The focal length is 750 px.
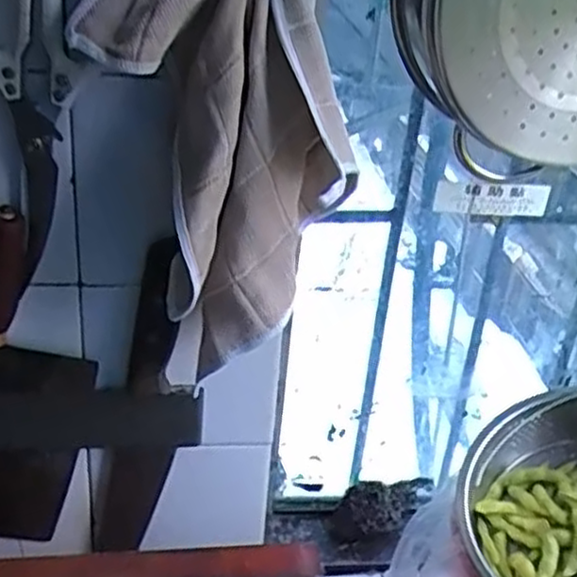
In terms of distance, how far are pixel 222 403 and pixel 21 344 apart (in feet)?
0.524

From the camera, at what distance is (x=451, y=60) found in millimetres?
532

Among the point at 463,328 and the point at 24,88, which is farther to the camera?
the point at 463,328

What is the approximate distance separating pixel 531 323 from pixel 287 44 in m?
0.452

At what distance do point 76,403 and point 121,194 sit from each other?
0.176m

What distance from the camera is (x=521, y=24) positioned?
0.523m

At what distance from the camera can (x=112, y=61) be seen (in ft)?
1.407

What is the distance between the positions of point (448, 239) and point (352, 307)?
0.113 m

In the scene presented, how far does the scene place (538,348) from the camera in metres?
0.789

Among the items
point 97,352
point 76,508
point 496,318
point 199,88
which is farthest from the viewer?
point 496,318

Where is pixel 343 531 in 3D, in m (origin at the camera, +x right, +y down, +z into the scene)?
(0.060, 0.263, 0.814)

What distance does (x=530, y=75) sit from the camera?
1.780ft

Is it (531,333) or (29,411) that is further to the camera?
(531,333)

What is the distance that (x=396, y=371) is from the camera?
0.793m

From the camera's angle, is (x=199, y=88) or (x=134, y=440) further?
(x=134, y=440)

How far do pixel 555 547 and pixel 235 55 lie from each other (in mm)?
454

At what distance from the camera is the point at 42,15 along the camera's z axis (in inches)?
17.64

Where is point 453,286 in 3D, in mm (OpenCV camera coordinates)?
(165, -2, 756)

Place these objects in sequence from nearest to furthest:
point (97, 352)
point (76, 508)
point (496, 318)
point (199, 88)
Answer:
1. point (199, 88)
2. point (97, 352)
3. point (76, 508)
4. point (496, 318)

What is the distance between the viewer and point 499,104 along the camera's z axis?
54.9cm

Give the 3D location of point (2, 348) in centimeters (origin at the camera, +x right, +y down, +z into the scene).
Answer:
(-20.5, 4.3, 54.1)

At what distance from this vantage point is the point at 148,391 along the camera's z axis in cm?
57.6
